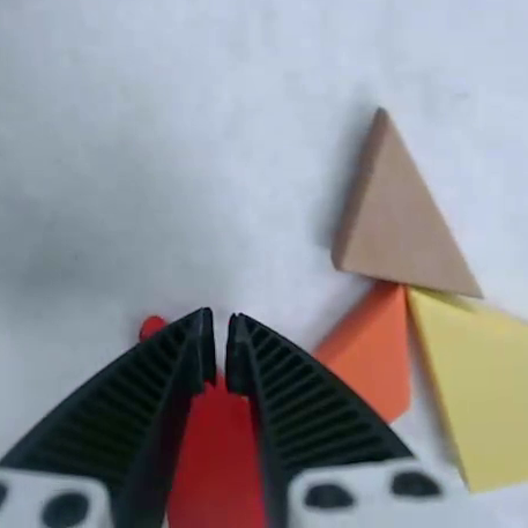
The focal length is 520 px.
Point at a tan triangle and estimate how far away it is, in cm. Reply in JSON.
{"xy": [391, 216], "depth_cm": 10.7}
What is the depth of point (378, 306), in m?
0.120
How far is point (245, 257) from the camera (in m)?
0.122
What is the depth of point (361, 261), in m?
0.112
